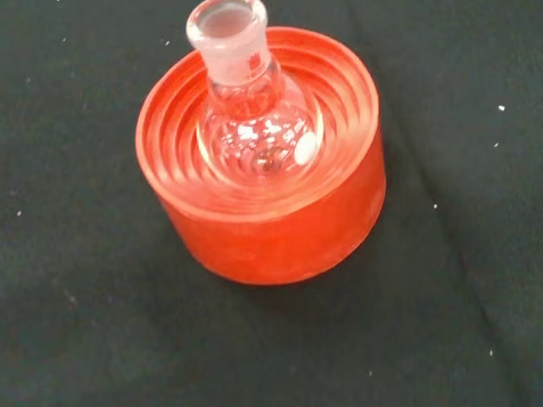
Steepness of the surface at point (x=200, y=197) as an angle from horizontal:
38 degrees
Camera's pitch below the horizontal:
58 degrees
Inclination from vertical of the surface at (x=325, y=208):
2 degrees
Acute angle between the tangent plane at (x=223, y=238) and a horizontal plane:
88 degrees
